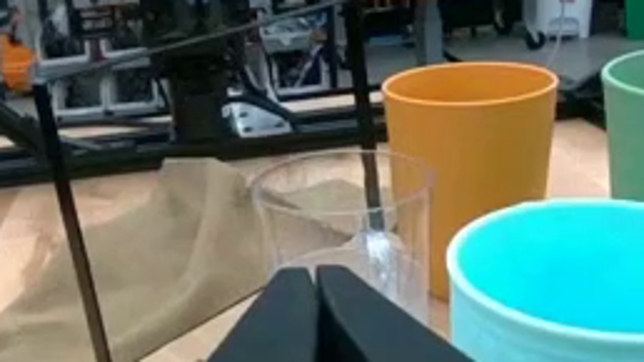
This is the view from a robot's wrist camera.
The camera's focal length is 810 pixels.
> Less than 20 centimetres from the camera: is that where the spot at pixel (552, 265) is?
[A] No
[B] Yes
A
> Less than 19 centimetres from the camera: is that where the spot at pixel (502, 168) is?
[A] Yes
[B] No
B
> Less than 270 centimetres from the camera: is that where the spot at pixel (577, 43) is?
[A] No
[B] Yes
A
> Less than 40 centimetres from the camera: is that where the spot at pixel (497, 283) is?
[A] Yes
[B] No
A
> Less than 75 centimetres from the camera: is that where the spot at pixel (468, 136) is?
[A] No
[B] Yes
B
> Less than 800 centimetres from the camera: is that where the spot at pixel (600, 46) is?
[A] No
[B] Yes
B
